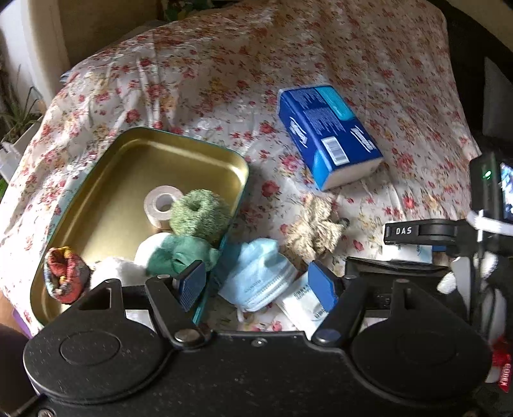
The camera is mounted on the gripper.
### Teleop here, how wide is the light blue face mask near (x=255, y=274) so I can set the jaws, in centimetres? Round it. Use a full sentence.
The light blue face mask near (x=255, y=274) measures 7 cm across.

